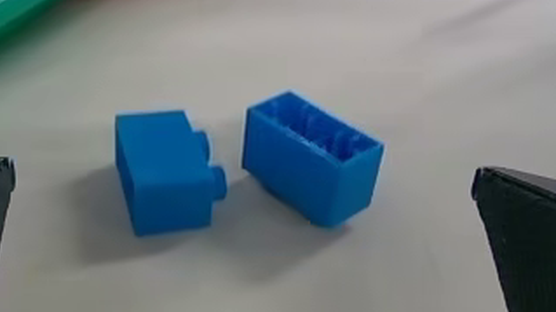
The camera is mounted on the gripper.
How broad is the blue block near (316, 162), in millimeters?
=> ~26 mm
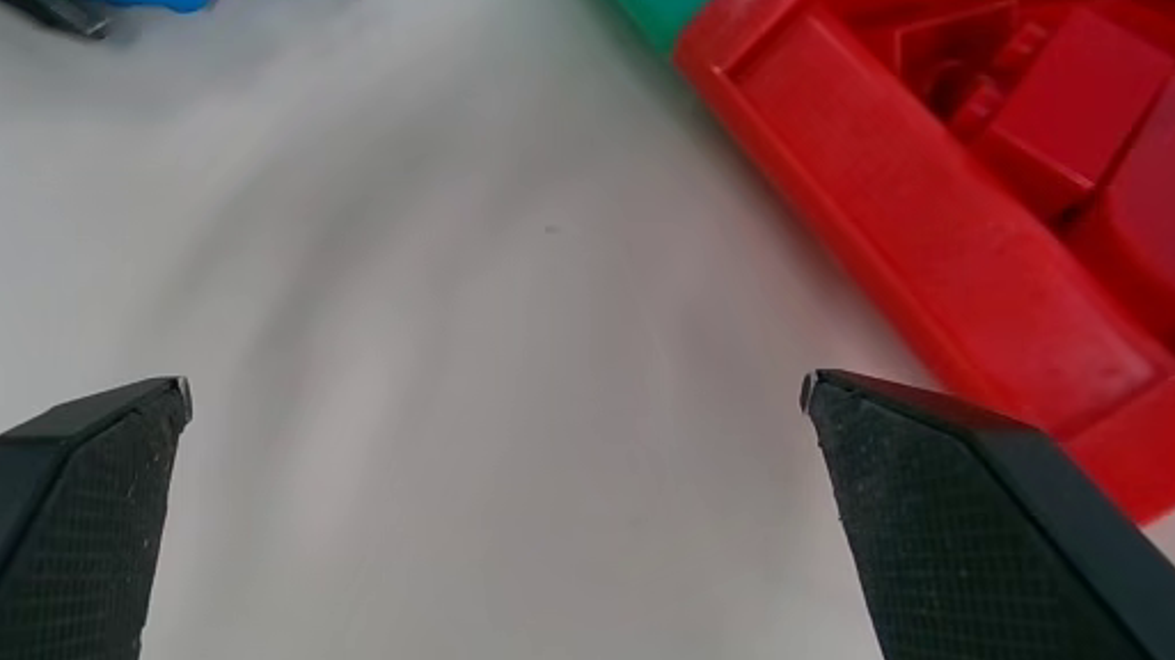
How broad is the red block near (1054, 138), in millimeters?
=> ~21 mm
